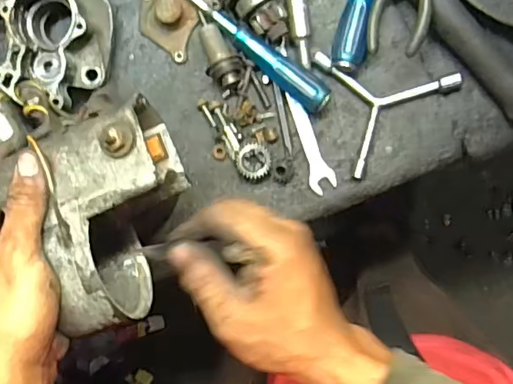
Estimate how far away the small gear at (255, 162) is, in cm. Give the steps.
Edge pixels: (253, 140), (253, 183)
Real size across the line of sight ≈ 4.0 cm
Apparent size = 183 − 140 = 43 px
Focal length ≈ 520 px
Distance from the camera = focal length × real size ÷ apparent size = 520 × 4.0 ÷ 43 = 48.4 cm
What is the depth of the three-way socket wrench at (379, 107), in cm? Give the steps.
Edge pixels: (322, 72), (460, 73)
Real size across the line of sight ≈ 12.3 cm
Apparent size = √((460 − 322)² + (73 − 72)²) = 138 px
Distance from the camera = focal length × real size ÷ apparent size = 520 × 12.3 ÷ 138 = 46.3 cm
